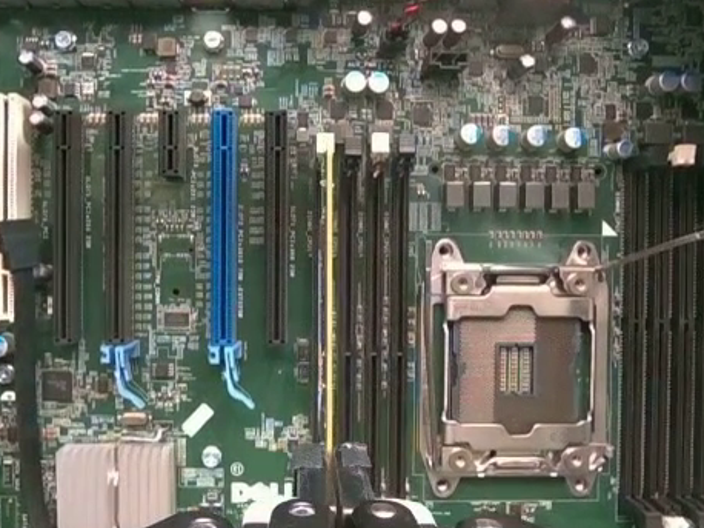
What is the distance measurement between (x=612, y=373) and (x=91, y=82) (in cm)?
23.9

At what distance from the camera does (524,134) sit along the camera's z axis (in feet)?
0.813

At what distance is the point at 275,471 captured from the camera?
239mm

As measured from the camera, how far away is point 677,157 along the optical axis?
0.236 metres

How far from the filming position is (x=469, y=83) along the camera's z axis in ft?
0.808

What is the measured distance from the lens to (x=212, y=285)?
22.7 cm

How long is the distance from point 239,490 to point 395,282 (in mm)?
103

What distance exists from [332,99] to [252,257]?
7.0 cm

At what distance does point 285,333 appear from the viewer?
0.234 metres

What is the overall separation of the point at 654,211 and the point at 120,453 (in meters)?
0.231

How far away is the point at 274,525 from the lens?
103 mm

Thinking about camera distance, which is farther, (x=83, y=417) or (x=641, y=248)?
(x=641, y=248)

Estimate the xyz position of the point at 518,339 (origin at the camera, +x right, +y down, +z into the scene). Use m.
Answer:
(0.066, 0.030, 0.247)

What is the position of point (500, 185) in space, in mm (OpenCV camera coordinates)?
(57, -31, 242)

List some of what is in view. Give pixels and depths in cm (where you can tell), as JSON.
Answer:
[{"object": "ram", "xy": [329, 304]}, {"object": "empty processor socket", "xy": [515, 365], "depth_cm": 24.7}]

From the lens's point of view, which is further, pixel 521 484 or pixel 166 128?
pixel 521 484

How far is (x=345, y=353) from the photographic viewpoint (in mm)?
239
